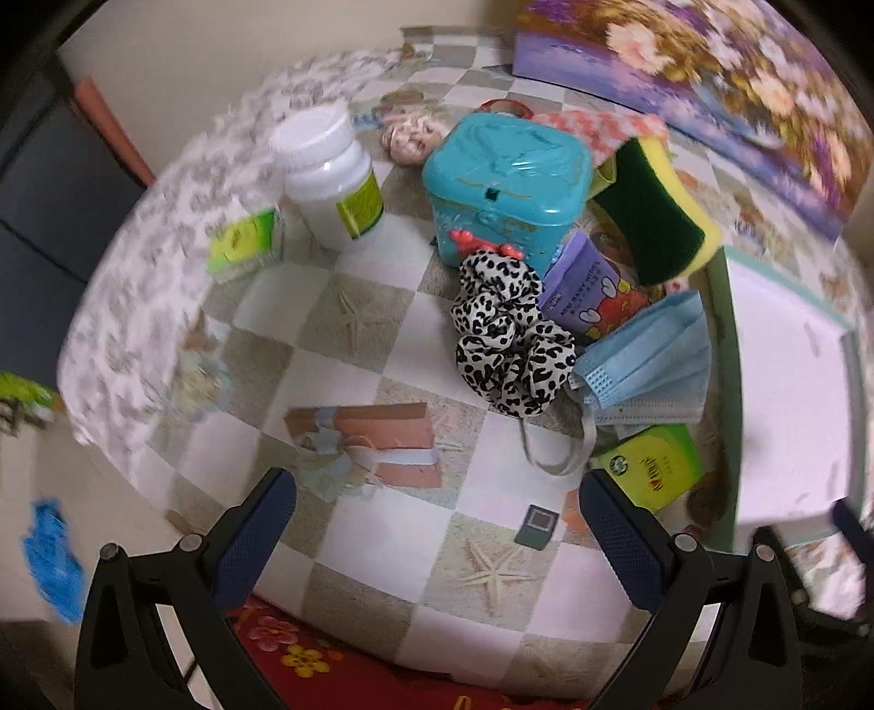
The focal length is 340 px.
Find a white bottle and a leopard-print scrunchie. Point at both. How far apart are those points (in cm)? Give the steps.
White bottle: at (332, 183), depth ≈ 17.7 cm
Leopard-print scrunchie: at (514, 356), depth ≈ 18.6 cm
Offset across the image ≈ 15.4 cm
Depth offset = 18.6 - 17.7 = 0.9 cm
Total distance = sqrt(offset across the image^2 + depth offset^2) = sqrt(15.4^2 + 0.9^2) = 15.4 cm
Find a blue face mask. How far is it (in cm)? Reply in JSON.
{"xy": [650, 368], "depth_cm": 16.1}
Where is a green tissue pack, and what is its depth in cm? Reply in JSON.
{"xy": [654, 467], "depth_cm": 16.3}
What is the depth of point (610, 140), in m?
0.162
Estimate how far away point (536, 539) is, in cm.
18.3
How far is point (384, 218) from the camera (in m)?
0.254
